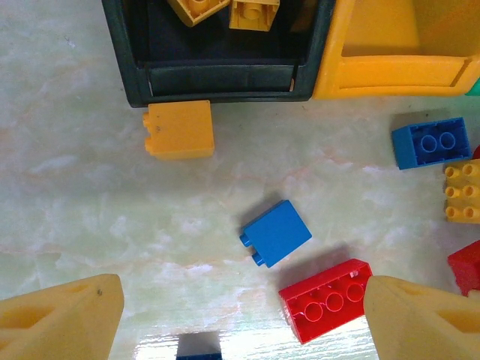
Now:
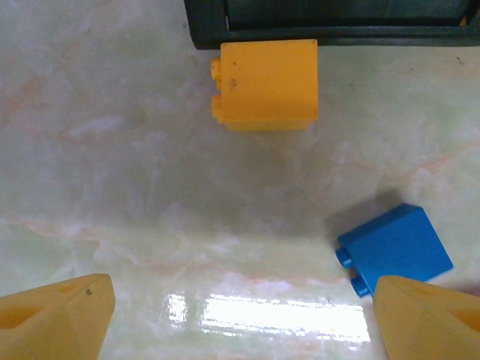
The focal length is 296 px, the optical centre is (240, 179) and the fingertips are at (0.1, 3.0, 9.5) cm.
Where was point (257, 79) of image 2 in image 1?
[173, 125]
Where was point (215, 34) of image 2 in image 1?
[144, 98]
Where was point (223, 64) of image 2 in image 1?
[150, 117]
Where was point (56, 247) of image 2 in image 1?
[21, 262]
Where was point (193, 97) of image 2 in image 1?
[131, 138]
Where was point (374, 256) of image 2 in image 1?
[263, 235]
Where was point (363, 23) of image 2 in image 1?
[234, 90]
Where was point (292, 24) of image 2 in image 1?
[193, 91]
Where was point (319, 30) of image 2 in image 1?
[210, 95]
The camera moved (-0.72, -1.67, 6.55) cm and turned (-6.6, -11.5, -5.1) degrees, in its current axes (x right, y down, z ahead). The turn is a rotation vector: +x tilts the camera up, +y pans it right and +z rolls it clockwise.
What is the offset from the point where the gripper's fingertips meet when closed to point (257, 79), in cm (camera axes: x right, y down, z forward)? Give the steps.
Same point in image 1: (173, 125)
Lens distortion: small
Without the rotation = (173, 125) rotated by (6.6, 11.5, 5.1) degrees = (239, 87)
Shift in x = 239 - 257 = -18 px
Pixels from centre = 239 - 240 = -1 px
Depth = (focal length * move right - pixels from centre * move ahead) / shift = (296 * (-0.72) - (-1) * 6.55) / (-18) = (-213.12 - (-6.55)) / (-18) = -206.57 / (-18) = 11.5 cm
Right of the camera = (x - centre x) * depth / focal length = (257 - 240) * 11.5 / 296 = 0.7 cm
Down from the camera = (y - centre y) * depth / focal length = (79 - 179) * 11.5 / 296 = -3.9 cm
From the fingertips = (right, down, depth) - fingertips = (0.7, -3.9, 11.5) - (0.1, 3.0, 9.5) = (0.6, -6.9, 2.0) cm
Between the fingers? no
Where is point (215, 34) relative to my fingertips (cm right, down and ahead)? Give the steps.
Same point in image 1: (144, 98)
Lens distortion: small
Without the rotation = (144, 98) rotated by (6.6, 11.5, 5.1) degrees = (213, 58)
Shift in y = 58 - 34 = 24 px
Pixels from centre = 58 - 179 = -121 px
Depth = (focal length * move down - pixels from centre * move ahead) / shift = (296 * (-1.67) - (-121) * 6.55) / 24 = (-494.32 - (-792.55)) / 24 = 298.23 / 24 = 12.4 cm
Right of the camera = (x - centre x) * depth / focal length = (215 - 240) * 12.4 / 296 = -1.0 cm
Down from the camera = (y - centre y) * depth / focal length = (34 - 179) * 12.4 / 296 = -6.1 cm
From the fingertips = (right, down, depth) - fingertips = (-1.0, -6.1, 12.4) - (0.1, 3.0, 9.5) = (-1.1, -9.1, 2.9) cm
Between the fingers? no
